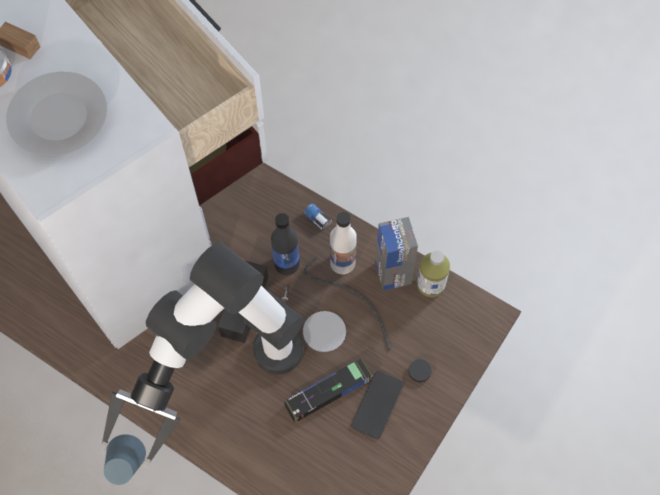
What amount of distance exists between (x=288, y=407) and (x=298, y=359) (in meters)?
0.112

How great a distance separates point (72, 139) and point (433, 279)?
869 mm

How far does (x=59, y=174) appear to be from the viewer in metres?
1.652

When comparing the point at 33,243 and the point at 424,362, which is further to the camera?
the point at 33,243

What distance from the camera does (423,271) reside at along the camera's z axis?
214.8cm

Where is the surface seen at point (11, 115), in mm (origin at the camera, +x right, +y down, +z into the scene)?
(-560, -232, 1688)

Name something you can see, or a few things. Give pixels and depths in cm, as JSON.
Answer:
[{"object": "battery", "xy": [318, 216], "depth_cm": 229.5}, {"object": "bottle", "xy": [433, 274], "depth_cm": 213.7}]

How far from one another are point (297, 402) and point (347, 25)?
1880mm

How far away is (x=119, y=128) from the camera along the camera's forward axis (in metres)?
1.692

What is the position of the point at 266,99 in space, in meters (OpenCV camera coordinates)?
(-0.228, -0.529, 3.423)

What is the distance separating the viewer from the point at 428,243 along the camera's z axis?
317.2cm

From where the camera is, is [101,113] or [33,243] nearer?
[101,113]

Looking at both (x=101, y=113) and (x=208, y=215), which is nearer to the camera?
(x=101, y=113)

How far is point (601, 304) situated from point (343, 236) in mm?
1296

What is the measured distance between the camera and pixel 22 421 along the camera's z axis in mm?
2920

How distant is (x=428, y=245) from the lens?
3.169 metres

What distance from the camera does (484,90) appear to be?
343.5 centimetres

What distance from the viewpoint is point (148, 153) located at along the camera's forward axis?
1672mm
